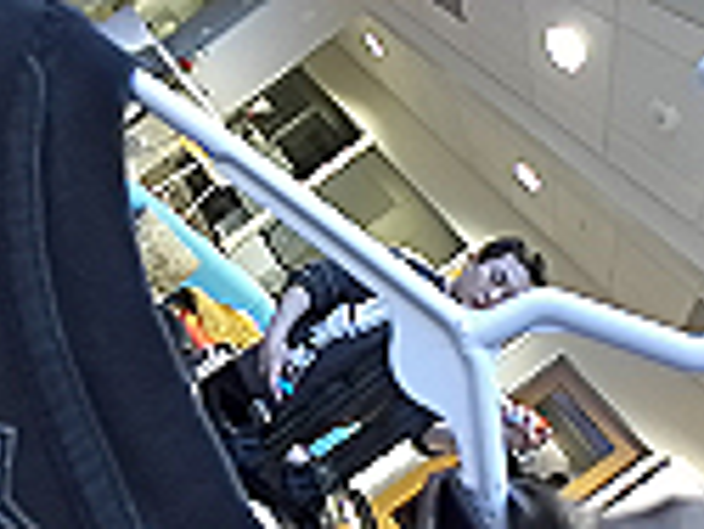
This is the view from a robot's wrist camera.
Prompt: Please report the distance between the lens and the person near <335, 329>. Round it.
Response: 1.14 m.

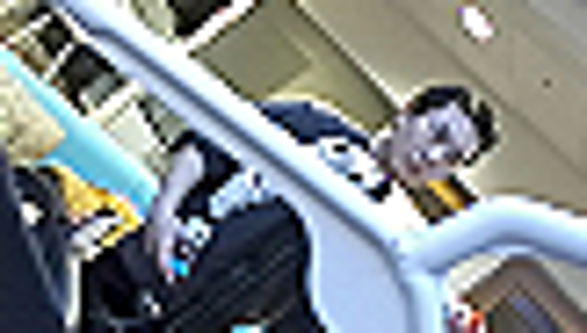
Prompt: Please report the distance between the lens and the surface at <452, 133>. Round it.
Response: 1.32 m.

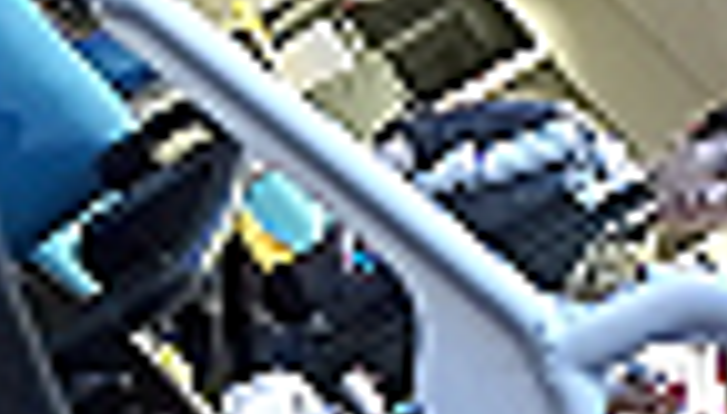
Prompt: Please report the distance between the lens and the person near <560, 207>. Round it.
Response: 1.38 m.

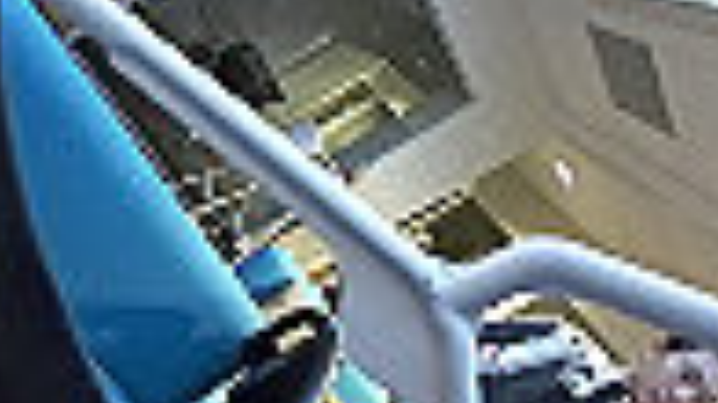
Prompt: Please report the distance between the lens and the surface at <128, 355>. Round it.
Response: 1.41 m.

